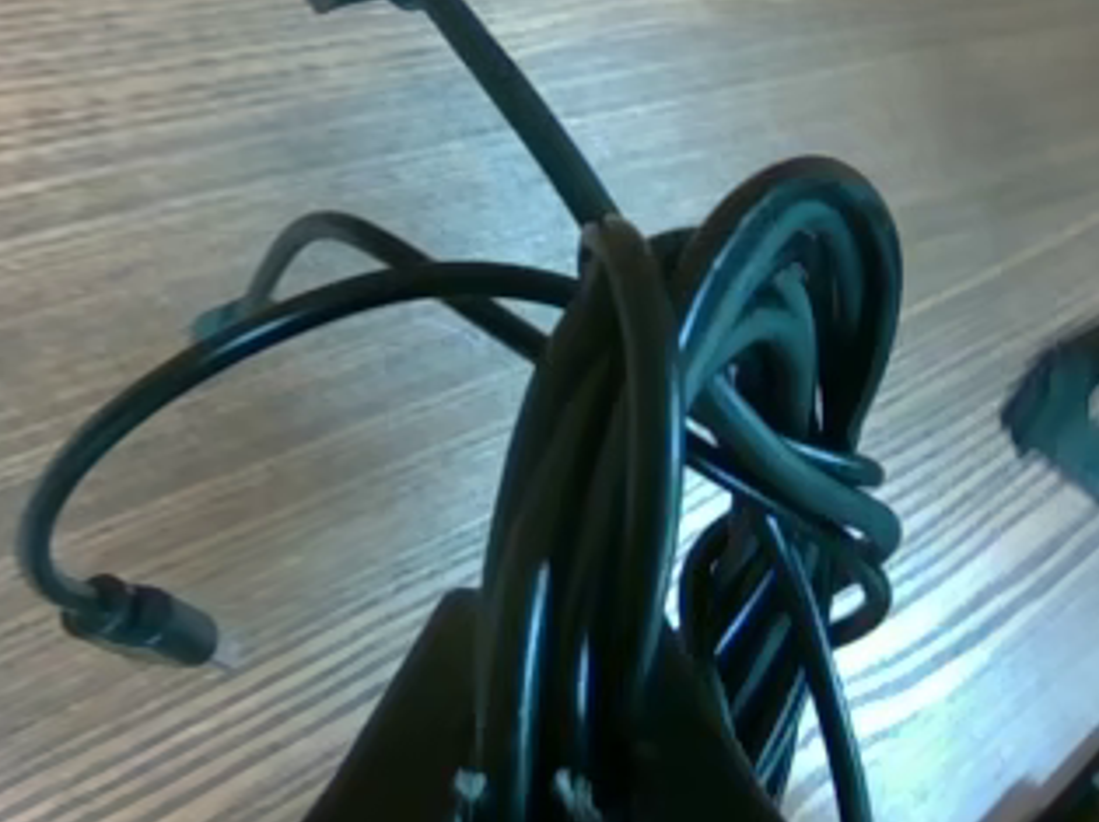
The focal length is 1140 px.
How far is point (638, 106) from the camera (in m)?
0.343
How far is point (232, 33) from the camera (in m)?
0.269
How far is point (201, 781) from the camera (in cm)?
25.9
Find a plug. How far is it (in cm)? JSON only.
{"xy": [138, 620], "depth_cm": 25.1}
